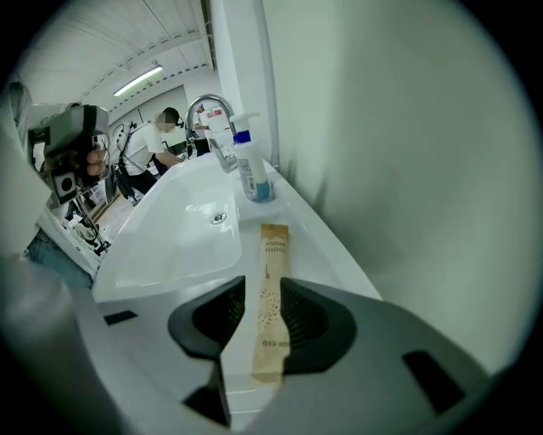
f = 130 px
1. Give a pixel on the counter, and its distance along the optical axis in centimeters. Not visible? Then just say "missing".
column 316, row 229, 18.2 centimeters
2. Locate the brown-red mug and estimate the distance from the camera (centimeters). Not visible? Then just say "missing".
missing
3. Not the pixel distance, the real one: how far is the spot at pixel column 286, row 237 from the spot at pixel column 364, row 257?
approximately 24.3 centimeters
4. Would you say the spot at pixel column 200, row 257 lies more than 60 centimeters from where the camera is?
no
